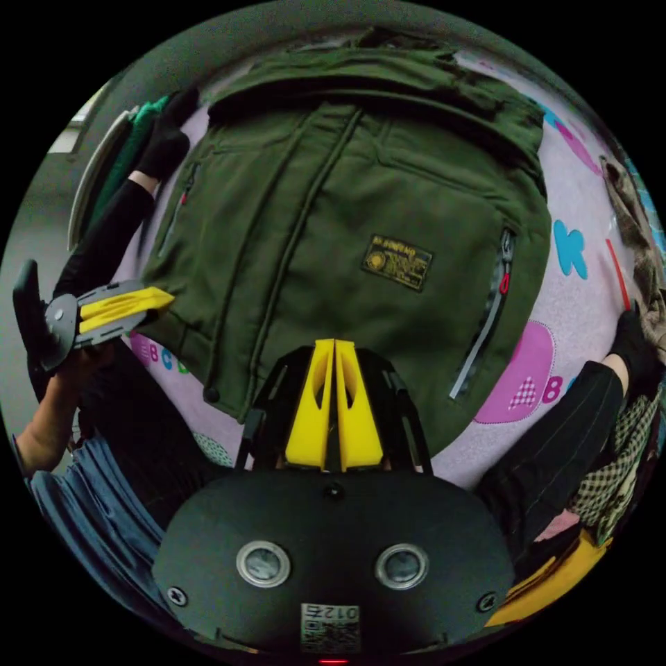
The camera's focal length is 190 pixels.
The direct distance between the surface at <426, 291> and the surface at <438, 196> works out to 7.3cm.
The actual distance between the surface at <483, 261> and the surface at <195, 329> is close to 26.2cm.
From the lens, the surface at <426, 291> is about 11.6cm away.
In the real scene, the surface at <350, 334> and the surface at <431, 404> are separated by 7.8cm, point to point.
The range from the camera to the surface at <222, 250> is 14.9cm.
